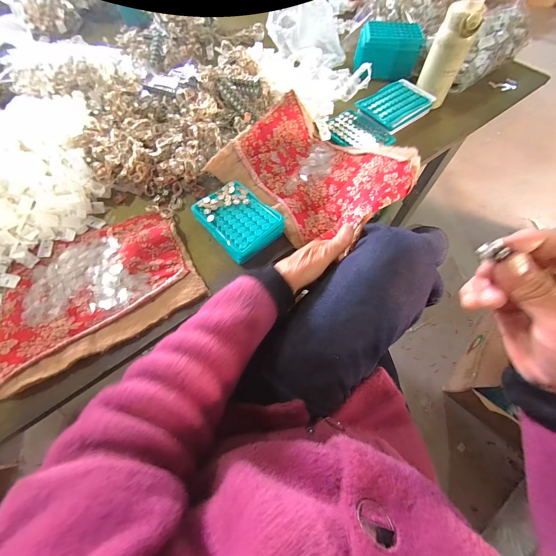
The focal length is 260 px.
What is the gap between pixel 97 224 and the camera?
1.440 feet

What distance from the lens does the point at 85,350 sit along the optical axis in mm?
337

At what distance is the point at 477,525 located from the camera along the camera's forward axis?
77.0 cm

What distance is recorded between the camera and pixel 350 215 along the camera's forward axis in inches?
15.46

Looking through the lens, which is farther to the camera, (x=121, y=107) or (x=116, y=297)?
(x=121, y=107)

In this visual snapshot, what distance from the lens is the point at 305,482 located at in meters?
0.222

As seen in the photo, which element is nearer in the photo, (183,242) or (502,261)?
(502,261)

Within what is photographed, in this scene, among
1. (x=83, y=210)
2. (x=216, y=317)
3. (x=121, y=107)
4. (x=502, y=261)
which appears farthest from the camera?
(x=121, y=107)

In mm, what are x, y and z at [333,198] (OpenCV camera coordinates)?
(96, -137, 441)

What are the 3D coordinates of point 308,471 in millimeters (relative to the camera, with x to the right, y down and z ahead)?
(27, 170, 225)

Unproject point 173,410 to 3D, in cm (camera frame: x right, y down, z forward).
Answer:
(-9.3, 11.8, 22.7)

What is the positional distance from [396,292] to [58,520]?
311 mm

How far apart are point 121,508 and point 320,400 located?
222mm

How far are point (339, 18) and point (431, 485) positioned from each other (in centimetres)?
108.9

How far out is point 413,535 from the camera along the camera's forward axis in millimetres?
184

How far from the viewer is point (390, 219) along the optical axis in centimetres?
110.2

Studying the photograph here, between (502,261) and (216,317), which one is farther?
(216,317)

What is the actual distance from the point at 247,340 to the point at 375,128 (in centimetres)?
50.5

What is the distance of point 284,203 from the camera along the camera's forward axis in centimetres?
42.2

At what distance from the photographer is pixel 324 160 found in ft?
1.601

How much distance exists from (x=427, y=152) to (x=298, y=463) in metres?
0.590

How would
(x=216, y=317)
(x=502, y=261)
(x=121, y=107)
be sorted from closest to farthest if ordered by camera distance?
(x=502, y=261), (x=216, y=317), (x=121, y=107)

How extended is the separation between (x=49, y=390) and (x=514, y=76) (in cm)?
111.6
